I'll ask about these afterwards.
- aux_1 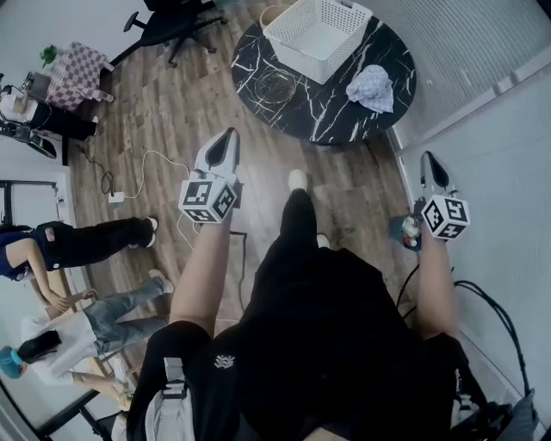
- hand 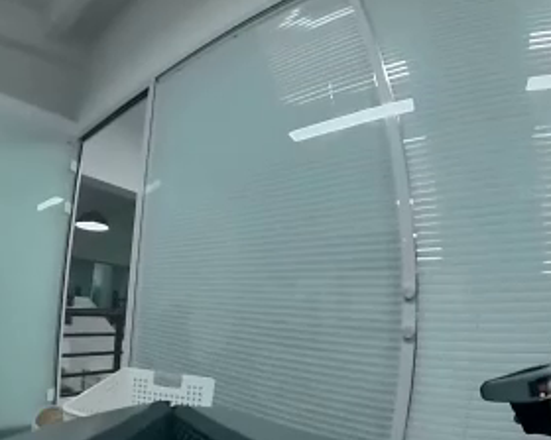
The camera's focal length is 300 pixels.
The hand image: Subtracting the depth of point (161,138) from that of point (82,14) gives 54 centimeters.
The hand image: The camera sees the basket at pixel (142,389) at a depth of 66 centimeters.
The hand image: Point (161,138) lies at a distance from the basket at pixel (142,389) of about 121 centimeters.
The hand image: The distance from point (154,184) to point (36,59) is 181 centimeters.
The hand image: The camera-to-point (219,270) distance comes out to 109 centimeters.
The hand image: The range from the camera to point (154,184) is 138 centimeters.
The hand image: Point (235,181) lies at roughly 116 centimeters from the camera.
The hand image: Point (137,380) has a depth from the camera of 67 centimeters.
